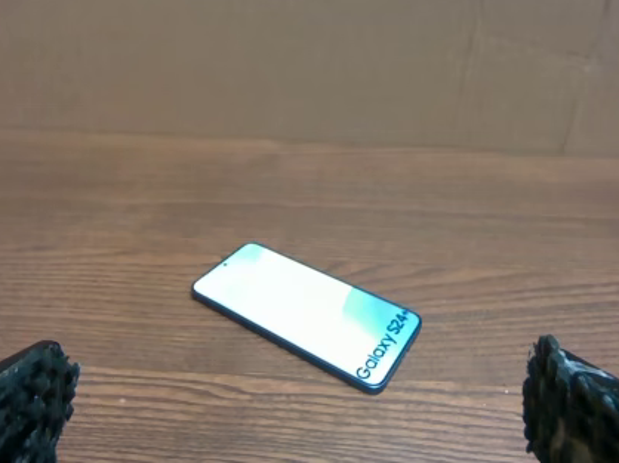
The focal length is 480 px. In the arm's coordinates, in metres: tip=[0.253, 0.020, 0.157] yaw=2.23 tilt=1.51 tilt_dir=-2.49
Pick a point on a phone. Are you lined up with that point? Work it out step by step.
Phone: at (307, 317)
Spot straight below the gripper: below the image
Offset right in the image ≈ 0.011 m
Offset up in the image ≈ 0.185 m
Image right, in the arm's axes = (cos(yaw), sin(yaw)) = (cos(2.23), sin(2.23)) = (-0.612, 0.790)
Image up, in the arm's axes = (-sin(yaw), cos(yaw)) = (-0.790, -0.612)
Move = offset right × image right + offset up × image up = 0.011 × (-0.612, 0.790) + 0.185 × (-0.790, -0.612) = (-0.153, -0.105) m
Target = tip + move = (0.253, 0.020) + (-0.153, -0.105) = (0.100, -0.085) m
Length of the move = √((-0.153)² + (-0.105)²) = 0.186 m
Lined up (within 0.02 m)? 0.186 ≥ 0.02, so no
